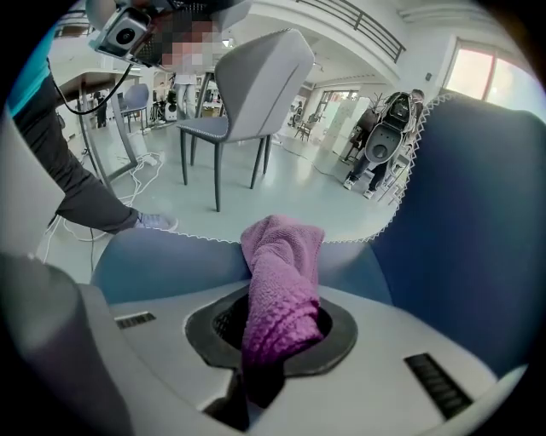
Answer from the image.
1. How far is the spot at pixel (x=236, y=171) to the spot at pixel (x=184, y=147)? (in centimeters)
50.2
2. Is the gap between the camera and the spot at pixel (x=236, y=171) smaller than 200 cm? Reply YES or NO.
YES.
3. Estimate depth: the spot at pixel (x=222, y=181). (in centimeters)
90.7
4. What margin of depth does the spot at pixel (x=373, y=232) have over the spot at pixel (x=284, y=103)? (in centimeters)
61.4
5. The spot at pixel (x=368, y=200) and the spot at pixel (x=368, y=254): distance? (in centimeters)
183.2
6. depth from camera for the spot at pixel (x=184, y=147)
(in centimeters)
58.5
